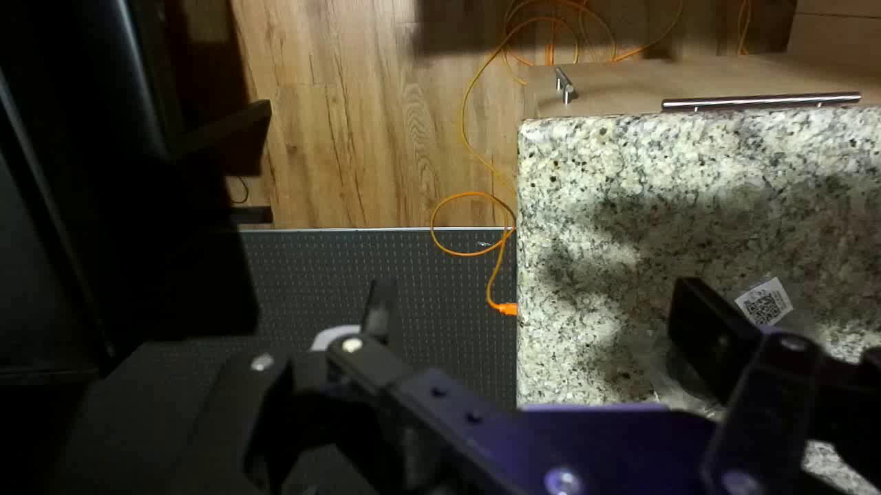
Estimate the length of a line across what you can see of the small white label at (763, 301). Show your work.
Real size ≈ 4.8 cm
Edge pixels: (754, 286), (776, 322)
Apparent size = √((776 - 754)² + (322 - 286)²) = 42 px
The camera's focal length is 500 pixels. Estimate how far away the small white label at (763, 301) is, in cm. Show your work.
Depth = focal length × real size / apparent size = 500 × 4.8 / 42 = 57.1 cm
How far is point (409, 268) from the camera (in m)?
1.620
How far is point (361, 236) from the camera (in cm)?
158.4
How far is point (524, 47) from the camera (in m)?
1.286
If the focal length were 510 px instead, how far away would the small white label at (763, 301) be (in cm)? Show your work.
Depth = focal length × real size / apparent size = 510 × 4.8 / 42 = 58.3 cm
